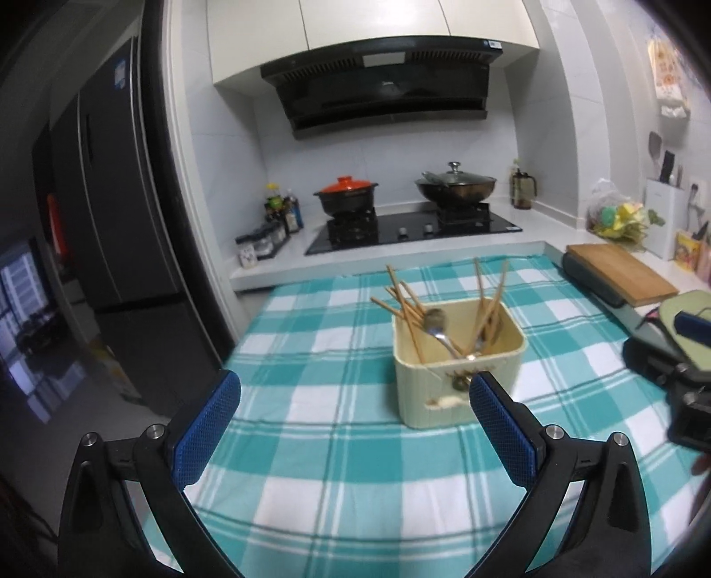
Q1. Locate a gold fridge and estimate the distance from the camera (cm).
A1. The camera can't see the gold fridge from here.

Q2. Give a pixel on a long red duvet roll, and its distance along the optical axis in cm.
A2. I don't see any long red duvet roll in this image.

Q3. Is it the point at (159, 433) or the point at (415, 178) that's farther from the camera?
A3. It's the point at (415, 178).

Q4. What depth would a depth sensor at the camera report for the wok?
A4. It's roughly 81.1 cm from the lens.

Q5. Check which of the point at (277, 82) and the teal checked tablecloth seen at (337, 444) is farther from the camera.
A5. The point at (277, 82) is more distant.

